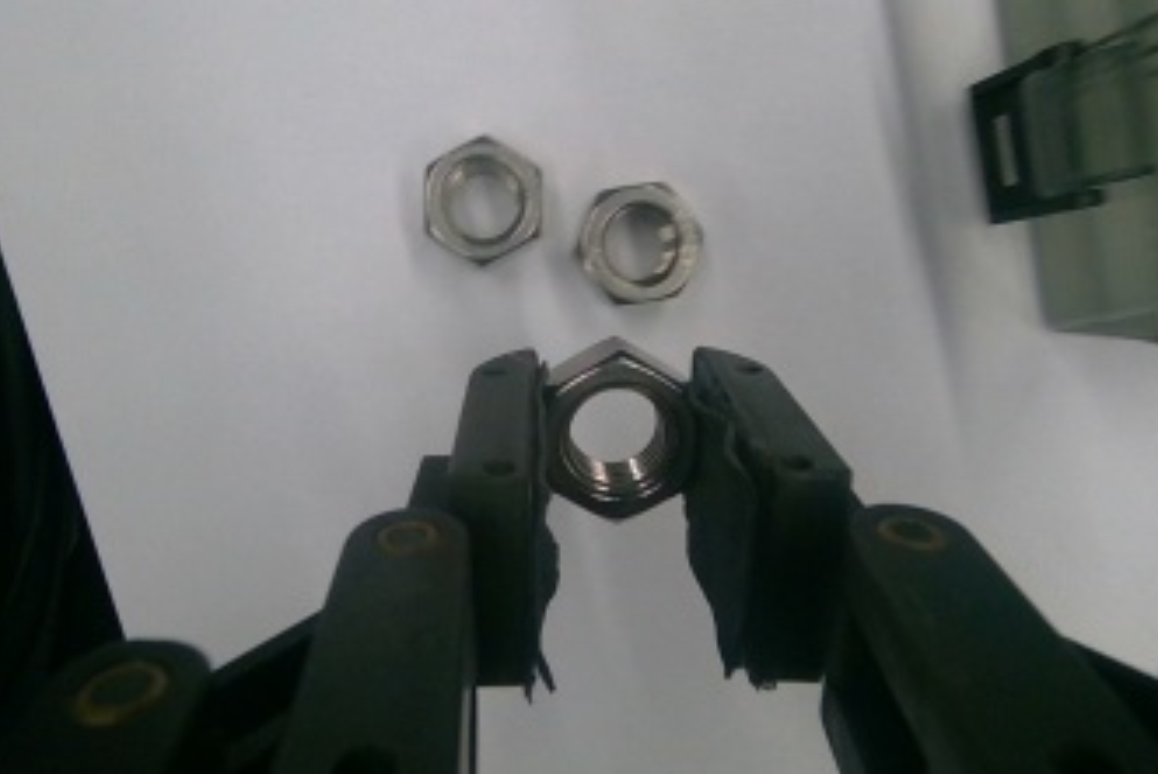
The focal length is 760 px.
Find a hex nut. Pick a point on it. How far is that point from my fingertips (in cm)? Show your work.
Where the fingertips would meet: at (611, 408), depth: about 11.2 cm
Hex nut: at (484, 159), depth: about 13.5 cm
Forward = object depth - fingertip depth = 13.5 - 11.2 = 2.3 cm
Right of the fingertips: about -2.1 cm
Down from the fingertips: about -4.3 cm
Straight-line distance = sqrt(forward^2 + right^2 + down^2) = sqrt(2.3^2 + (-2.1)^2 + (-4.3)^2) = 5.3 cm
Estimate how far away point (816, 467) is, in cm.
7.4
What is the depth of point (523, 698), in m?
0.155
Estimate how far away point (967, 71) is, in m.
0.147
